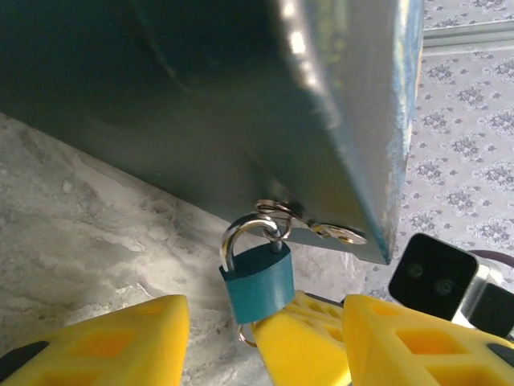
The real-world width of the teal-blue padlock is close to one inch.
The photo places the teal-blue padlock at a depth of four inches.
